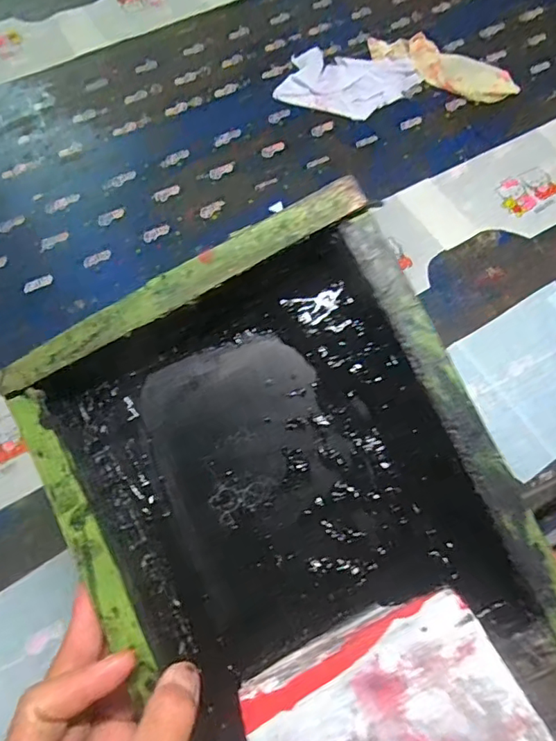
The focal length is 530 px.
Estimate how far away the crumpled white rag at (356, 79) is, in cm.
73.5
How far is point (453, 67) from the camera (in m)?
0.74
